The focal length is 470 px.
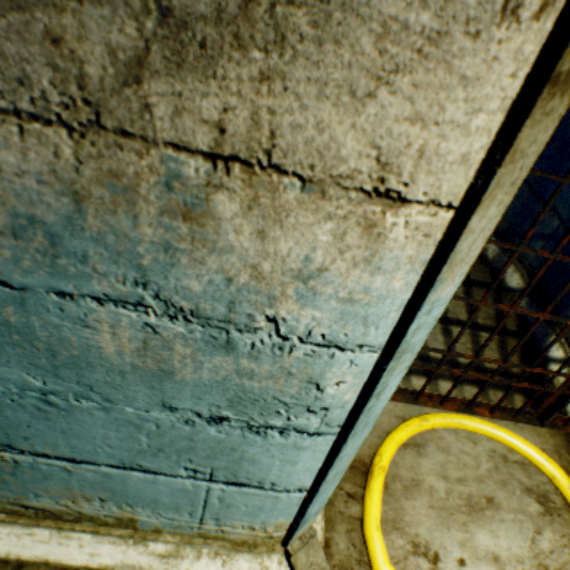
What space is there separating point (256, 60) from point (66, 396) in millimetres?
873

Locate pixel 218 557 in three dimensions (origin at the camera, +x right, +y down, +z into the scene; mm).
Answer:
(-245, 1011, 1616)

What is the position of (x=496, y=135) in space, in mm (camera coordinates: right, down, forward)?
(303, -208, 688)

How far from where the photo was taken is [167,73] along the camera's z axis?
2.13 feet

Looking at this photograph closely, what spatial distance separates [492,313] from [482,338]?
34 centimetres

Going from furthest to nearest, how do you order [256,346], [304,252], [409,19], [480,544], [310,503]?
[480,544], [310,503], [256,346], [304,252], [409,19]

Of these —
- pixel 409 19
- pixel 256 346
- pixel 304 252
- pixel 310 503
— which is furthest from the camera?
pixel 310 503

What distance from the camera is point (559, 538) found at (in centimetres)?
206

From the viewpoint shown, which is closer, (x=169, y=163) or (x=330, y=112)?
(x=330, y=112)

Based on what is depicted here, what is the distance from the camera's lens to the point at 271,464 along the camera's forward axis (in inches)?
49.4

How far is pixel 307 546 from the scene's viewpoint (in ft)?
5.48

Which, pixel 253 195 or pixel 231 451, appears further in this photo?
pixel 231 451

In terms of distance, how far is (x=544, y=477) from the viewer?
232 cm

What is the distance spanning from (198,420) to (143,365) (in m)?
0.22

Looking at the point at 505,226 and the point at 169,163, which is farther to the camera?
the point at 505,226

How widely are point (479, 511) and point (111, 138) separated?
2.23 m

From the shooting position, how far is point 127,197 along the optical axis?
2.51 ft

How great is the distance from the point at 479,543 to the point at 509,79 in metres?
2.05

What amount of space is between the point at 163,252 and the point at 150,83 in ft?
0.89

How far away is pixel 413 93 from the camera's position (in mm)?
646

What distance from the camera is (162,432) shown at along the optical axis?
1181 mm

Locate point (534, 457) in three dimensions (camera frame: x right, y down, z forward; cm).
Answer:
(133, 93, 236)

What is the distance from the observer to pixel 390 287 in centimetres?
85
